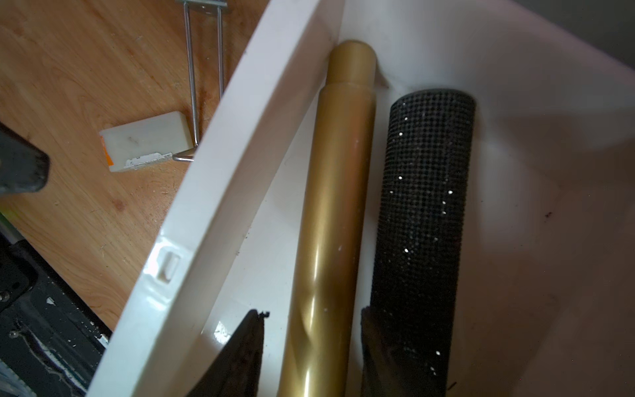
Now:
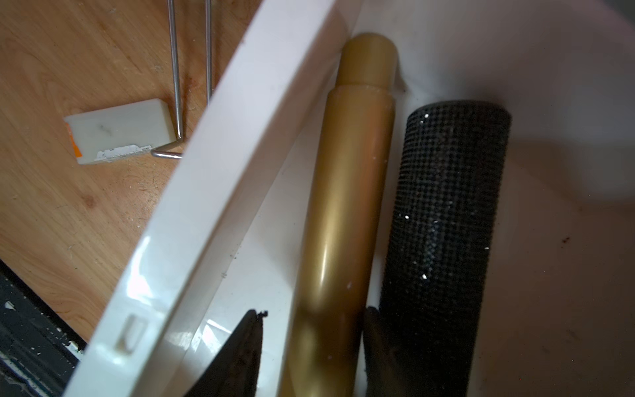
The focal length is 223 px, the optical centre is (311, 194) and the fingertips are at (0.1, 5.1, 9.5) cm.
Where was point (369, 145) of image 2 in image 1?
[353, 131]
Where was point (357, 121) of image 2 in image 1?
[342, 114]
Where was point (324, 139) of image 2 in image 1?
[317, 131]
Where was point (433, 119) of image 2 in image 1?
[409, 107]
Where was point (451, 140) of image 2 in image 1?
[423, 123]
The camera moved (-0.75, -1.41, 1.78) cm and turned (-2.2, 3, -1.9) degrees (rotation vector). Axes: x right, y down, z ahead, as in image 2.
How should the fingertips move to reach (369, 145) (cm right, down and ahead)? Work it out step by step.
In image 1: (353, 131)
Lens distortion: small
Without the rotation = (353, 131) rotated by (2.2, -3, 1.9) degrees = (344, 123)
Shift in x = 344 - 369 = -25 px
Pixels from centre = 344 - 311 = 33 px
Depth = (focal length * move right - pixels from centre * move ahead) / shift = (223 * (-0.75) - 33 * 1.78) / (-25) = (-167.25 - 58.74) / (-25) = -225.99 / (-25) = 9.0 cm
Right of the camera = (x - centre x) * depth / focal length = (369 - 311) * 9.0 / 223 = 2.3 cm
Down from the camera = (y - centre y) * depth / focal length = (145 - 194) * 9.0 / 223 = -2.0 cm
Offset = (right, down, depth) - fingertips = (2.3, -2.0, 9.0) - (0.1, 5.1, 9.5) = (2.2, -7.1, -0.5) cm
Would closing now pinch that exact spot? no
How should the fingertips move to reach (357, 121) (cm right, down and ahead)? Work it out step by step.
In image 1: (342, 114)
Lens distortion: small
Without the rotation = (342, 114) rotated by (2.2, -3, 1.9) degrees = (333, 106)
Shift in x = 333 - 357 = -24 px
Pixels from centre = 333 - 311 = 22 px
Depth = (focal length * move right - pixels from centre * move ahead) / shift = (223 * (-0.75) - 22 * 1.78) / (-24) = (-167.25 - 39.16) / (-24) = -206.41 / (-24) = 8.6 cm
Right of the camera: about 1.8 cm
Down from the camera: about -2.6 cm
Offset = (right, down, depth) - fingertips = (1.8, -2.6, 8.6) - (0.1, 5.1, 9.5) = (1.7, -7.7, -0.9) cm
Would closing now pinch that exact spot? no
